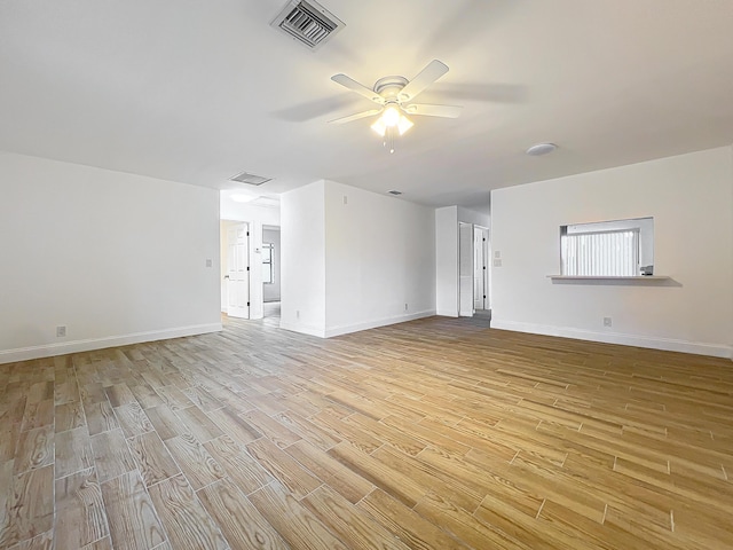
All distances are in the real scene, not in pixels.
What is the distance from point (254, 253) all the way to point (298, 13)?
226 inches

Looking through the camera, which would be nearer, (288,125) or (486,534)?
(486,534)

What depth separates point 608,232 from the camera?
4375 mm

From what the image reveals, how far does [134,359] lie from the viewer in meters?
3.66

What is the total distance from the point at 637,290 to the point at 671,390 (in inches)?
78.3

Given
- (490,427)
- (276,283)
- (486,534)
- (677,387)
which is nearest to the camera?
(486,534)

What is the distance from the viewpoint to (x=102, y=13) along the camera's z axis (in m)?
1.62

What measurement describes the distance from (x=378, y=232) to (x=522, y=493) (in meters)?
4.67

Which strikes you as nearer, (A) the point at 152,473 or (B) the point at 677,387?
(A) the point at 152,473

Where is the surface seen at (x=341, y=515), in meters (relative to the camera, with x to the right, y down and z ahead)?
(-0.11, 1.03, 1.30)

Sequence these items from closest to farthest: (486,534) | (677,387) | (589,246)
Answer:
(486,534), (677,387), (589,246)

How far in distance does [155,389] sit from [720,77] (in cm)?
513

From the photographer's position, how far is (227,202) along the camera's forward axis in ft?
21.0

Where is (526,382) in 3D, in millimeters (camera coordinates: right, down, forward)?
(1492, 1000, 2828)

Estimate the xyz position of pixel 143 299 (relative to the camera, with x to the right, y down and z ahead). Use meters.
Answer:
(-3.34, 0.37, 4.54)

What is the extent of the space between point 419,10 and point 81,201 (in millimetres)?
4761

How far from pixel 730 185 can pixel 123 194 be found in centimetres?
776

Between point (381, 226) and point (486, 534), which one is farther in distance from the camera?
point (381, 226)

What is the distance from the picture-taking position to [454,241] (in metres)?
6.71

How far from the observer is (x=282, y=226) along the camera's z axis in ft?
18.1

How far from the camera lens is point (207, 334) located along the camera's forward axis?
5.13 metres

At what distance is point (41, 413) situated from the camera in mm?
2250

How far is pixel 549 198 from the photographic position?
4.83m
